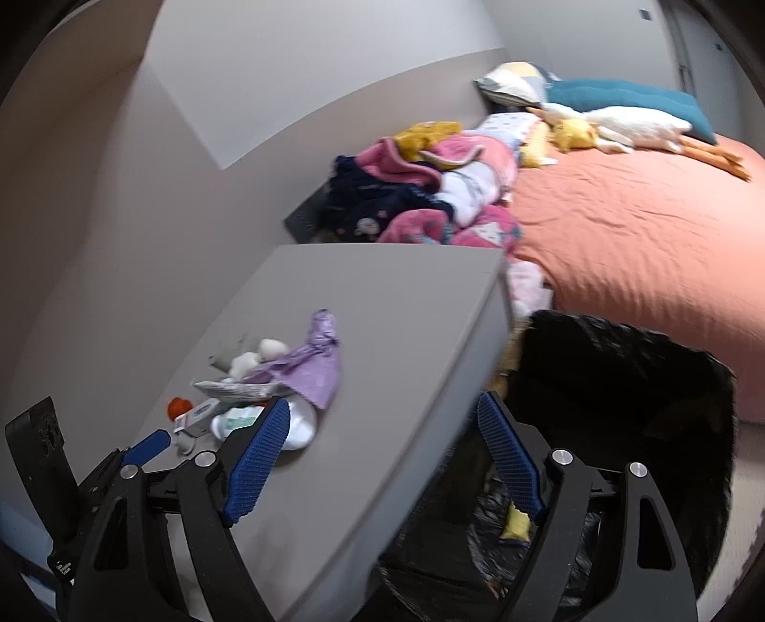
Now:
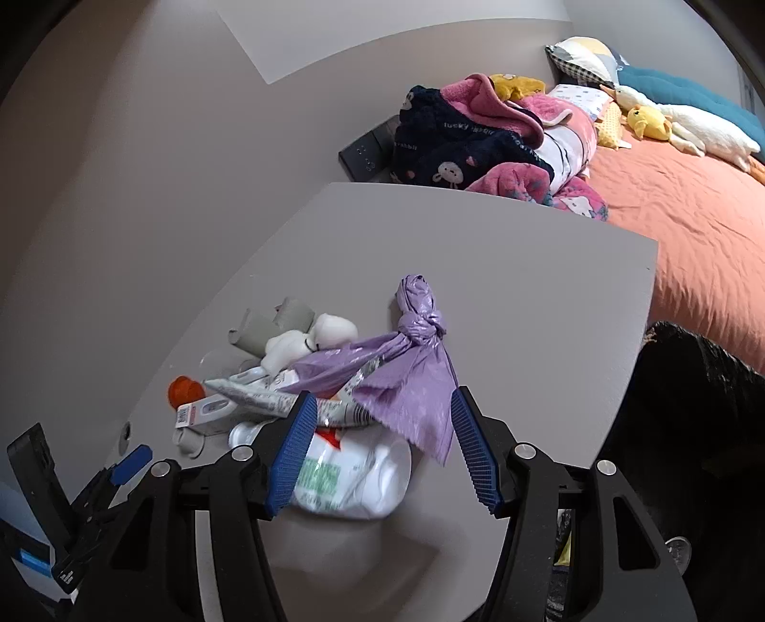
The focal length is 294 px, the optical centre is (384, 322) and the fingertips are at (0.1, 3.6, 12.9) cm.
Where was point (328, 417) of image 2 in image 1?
[265, 392]
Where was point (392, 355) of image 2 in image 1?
[303, 358]
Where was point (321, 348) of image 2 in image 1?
[265, 361]
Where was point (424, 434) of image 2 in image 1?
[319, 397]
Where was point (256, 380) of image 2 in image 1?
[226, 384]
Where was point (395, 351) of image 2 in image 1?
[304, 355]
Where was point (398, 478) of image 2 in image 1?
[305, 423]
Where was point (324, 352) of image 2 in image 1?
[267, 363]
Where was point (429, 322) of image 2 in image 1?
[325, 335]
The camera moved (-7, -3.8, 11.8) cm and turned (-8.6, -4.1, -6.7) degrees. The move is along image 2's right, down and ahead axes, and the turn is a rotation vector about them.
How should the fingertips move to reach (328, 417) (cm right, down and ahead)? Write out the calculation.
In image 1: (265, 392)
Lens distortion: small
Corrected for the turn = (265, 392) rotated by (8.6, 4.1, 6.7) degrees = (286, 333)
Parallax in y = 333 − 417 = -84 px
Pixels from centre = 333 − 322 = 11 px
Depth = (focal length × move down − pixels from centre × move ahead) / parallax = (294 × (-3.8) − 11 × 11.8) / (-84) = (-1117.2 − 129.8) / (-84) = -1247 / (-84) = 14.8 cm
Right of the camera ≈ -3.0 cm
Down from the camera ≈ 5.1 cm
Offset = (right, down, depth) − fingertips = (-3.0, 5.1, 14.8) − (0.1, 3.6, 12.9) = (-3.1, 1.5, 1.9) cm
Would the fingertips close on that exact spot? no
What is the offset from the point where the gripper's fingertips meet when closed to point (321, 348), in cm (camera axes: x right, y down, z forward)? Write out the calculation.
In image 1: (265, 361)
Lens distortion: small
Corrected for the turn = (265, 361) rotated by (8.6, 4.1, 6.7) degrees = (288, 304)
Parallax in y = 304 − 348 = -44 px
Pixels from centre = 304 − 322 = -18 px
Depth = (focal length × move down − pixels from centre × move ahead) / parallax = (294 × (-3.8) − (-18) × 11.8) / (-44) = (-1117.2 − (-212.4)) / (-44) = -904.8 / (-44) = 20.6 cm
Right of the camera = (x − centre x) × depth / focal length = (321 − 384) × 20.6 / 294 = -4.4 cm
Down from the camera = (y − centre y) × depth / focal length = (348 − 322) × 20.6 / 294 = 1.8 cm
Offset = (right, down, depth) − fingertips = (-4.4, 1.8, 20.6) − (0.1, 3.6, 12.9) = (-4.5, -1.8, 7.7) cm
Would the fingertips close on that exact spot? no
